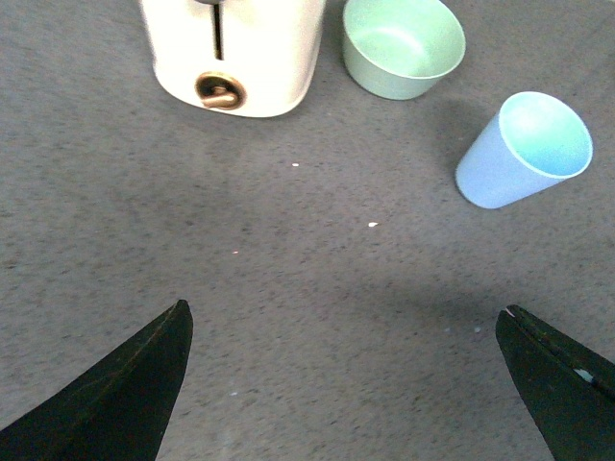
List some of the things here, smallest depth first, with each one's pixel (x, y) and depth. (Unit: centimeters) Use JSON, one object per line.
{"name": "cream toaster", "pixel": [246, 58], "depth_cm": 26.2}
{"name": "blue plastic cup", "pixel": [535, 142], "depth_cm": 32.5}
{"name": "green bowl", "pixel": [393, 49], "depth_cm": 39.6}

